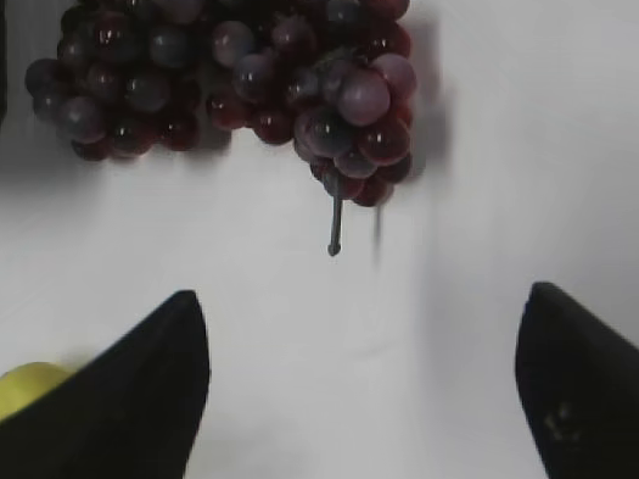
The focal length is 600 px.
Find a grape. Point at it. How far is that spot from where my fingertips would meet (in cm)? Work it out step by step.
Where the fingertips would meet: at (364, 338), depth ≈ 12.1 cm
Grape: at (229, 59), depth ≈ 22.9 cm
Ahead = object depth - fingertip depth = 22.9 - 12.1 = 10.8 cm
Right of the fingertips ≈ -5.3 cm
Down from the fingertips ≈ -8.4 cm
Distance = √(ahead² + right² + down²) = √(10.8² + (-5.3)² + (-8.4)²) = 14.7 cm
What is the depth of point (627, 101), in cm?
26.6
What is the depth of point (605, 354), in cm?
9.1
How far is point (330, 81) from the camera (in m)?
0.208
